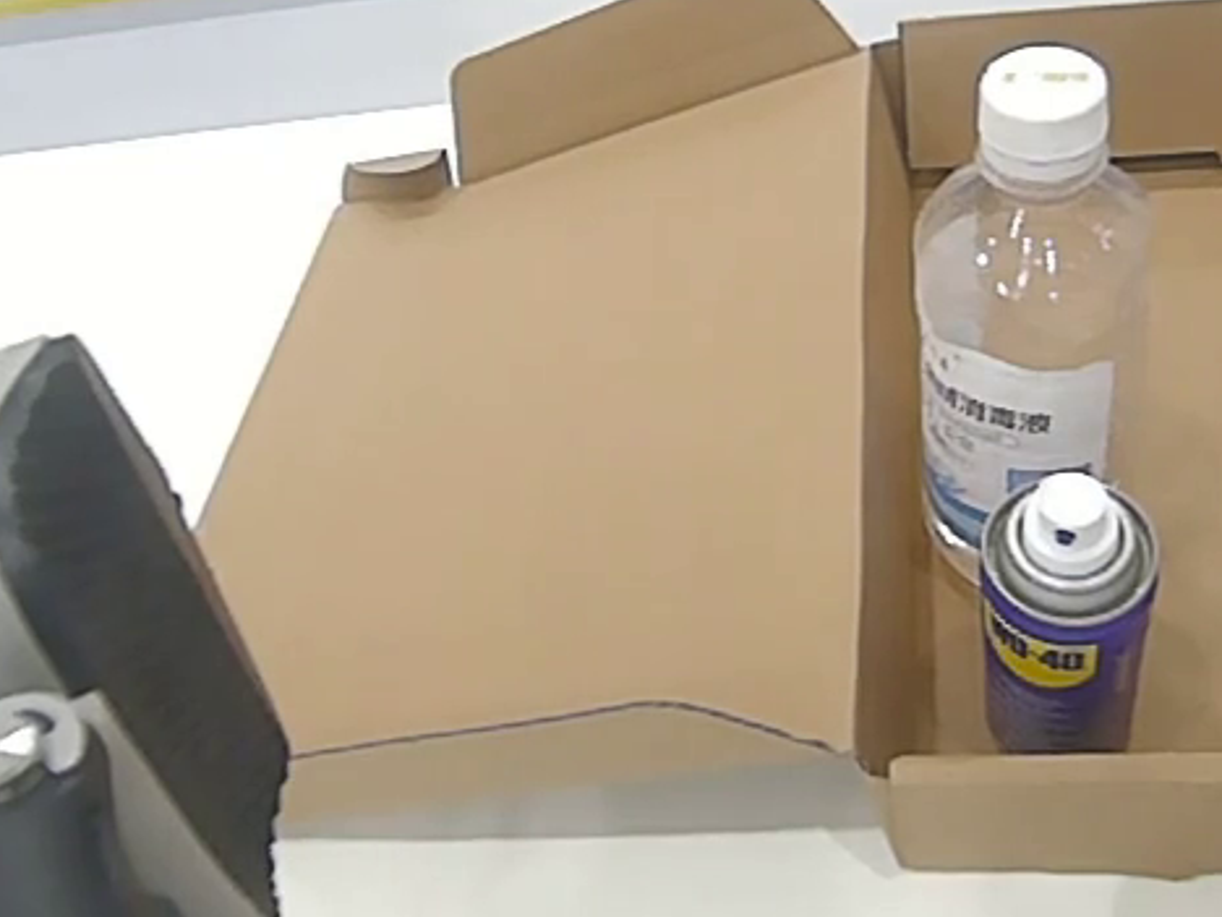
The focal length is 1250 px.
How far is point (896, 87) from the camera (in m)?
0.52
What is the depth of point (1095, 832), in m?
0.33
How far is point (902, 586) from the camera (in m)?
0.40
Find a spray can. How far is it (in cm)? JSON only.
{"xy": [1071, 610], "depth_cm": 29.8}
